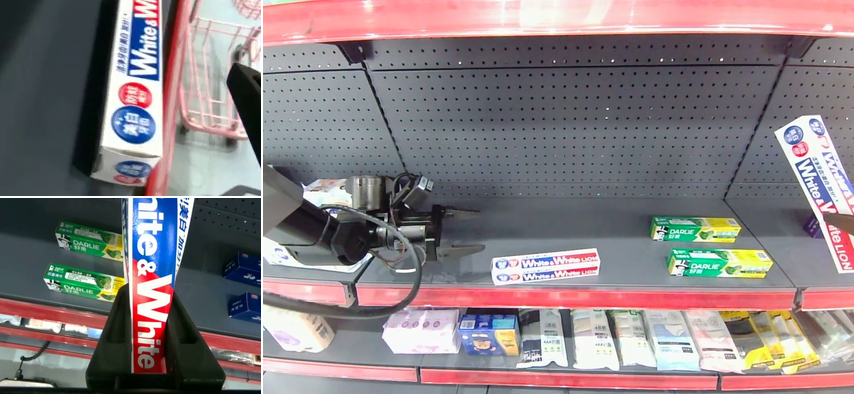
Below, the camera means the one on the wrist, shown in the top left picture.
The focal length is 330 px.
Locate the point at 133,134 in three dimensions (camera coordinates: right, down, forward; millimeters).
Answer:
(1, 22, 197)

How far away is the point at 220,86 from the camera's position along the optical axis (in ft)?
5.27

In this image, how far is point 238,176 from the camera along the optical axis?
54.55 inches

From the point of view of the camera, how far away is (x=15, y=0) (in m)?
0.31

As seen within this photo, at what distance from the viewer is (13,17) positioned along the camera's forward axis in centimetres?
29.8

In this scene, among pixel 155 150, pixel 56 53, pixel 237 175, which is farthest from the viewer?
pixel 237 175

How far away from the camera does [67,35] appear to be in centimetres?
29.7

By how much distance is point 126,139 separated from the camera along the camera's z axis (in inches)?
7.64

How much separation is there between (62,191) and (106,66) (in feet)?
0.39

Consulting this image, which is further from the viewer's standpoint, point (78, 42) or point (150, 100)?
point (78, 42)

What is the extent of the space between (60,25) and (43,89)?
0.08 meters

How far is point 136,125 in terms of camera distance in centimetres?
20.2

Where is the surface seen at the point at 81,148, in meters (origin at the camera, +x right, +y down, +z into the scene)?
(-0.036, 0.036, 0.232)

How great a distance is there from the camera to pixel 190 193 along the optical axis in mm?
1278

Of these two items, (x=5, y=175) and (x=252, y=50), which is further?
(x=252, y=50)

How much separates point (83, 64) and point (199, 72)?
1393 millimetres

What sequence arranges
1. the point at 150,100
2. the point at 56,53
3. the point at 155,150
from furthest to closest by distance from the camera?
the point at 56,53 > the point at 150,100 > the point at 155,150

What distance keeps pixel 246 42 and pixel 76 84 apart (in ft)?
5.22

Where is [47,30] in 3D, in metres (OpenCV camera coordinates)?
(-0.078, -0.063, 0.297)

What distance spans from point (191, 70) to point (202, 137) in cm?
32.9

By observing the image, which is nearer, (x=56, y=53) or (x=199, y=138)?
(x=56, y=53)

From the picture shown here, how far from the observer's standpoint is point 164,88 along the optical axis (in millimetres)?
287

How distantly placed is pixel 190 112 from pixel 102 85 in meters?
1.19
